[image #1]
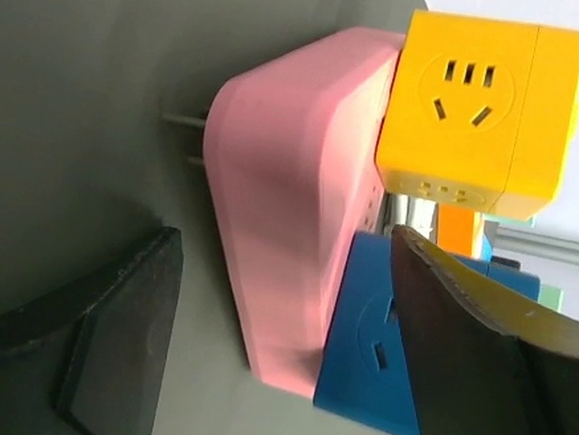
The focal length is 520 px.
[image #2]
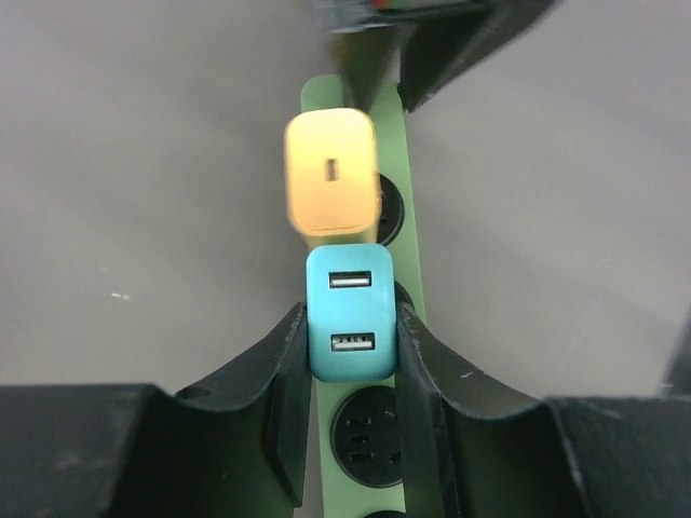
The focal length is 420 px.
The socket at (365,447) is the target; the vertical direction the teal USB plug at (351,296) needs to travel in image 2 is down.
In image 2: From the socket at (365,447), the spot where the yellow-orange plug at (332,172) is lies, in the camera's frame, 1.1 centimeters to the left, 9.7 centimeters up and 2.1 centimeters back.
